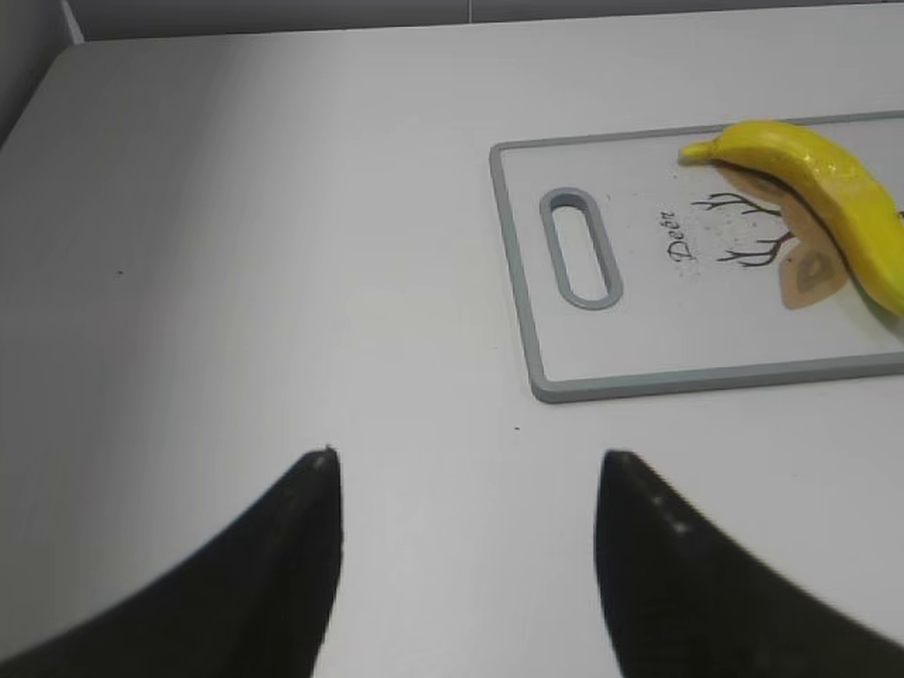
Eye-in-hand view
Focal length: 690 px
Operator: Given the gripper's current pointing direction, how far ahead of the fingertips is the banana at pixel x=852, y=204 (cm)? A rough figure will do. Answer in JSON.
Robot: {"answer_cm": 33}
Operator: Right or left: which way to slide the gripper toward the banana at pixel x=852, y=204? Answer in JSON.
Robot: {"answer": "right"}
